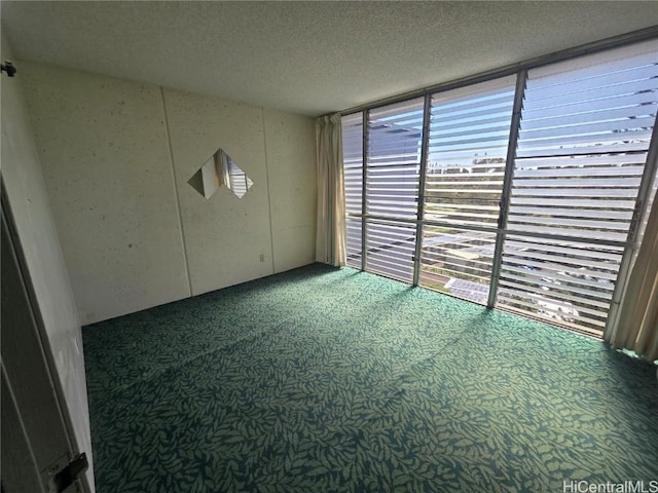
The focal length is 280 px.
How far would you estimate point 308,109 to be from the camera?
12.3ft

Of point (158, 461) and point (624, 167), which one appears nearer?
point (158, 461)

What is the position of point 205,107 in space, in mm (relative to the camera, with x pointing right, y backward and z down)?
(-1401, -3139, -1575)

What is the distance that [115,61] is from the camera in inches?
87.5

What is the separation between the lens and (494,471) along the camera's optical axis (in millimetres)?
1359

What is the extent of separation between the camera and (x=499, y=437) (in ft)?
5.04

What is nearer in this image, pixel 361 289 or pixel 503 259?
pixel 503 259

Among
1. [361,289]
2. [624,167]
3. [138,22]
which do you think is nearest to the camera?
[138,22]

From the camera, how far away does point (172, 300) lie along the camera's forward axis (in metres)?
3.25

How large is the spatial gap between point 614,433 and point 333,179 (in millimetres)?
3617

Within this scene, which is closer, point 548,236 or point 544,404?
point 544,404

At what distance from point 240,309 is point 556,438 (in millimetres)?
2731

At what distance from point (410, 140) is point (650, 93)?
188cm

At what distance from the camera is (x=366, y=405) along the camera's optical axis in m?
1.77

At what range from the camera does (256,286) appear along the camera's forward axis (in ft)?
12.3

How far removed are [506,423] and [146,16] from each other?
3190 millimetres

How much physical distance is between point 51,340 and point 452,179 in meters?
3.29

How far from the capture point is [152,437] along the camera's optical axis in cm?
156

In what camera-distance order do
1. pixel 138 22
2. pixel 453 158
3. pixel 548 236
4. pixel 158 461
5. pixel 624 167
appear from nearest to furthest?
pixel 158 461
pixel 138 22
pixel 624 167
pixel 548 236
pixel 453 158

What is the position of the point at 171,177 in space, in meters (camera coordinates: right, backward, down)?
(-1.72, -3.03, -0.76)

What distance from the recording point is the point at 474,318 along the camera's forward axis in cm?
279

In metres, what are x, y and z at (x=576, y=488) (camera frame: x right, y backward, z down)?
(1.14, -1.27, 1.11)

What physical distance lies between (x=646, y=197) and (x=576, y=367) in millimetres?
1336
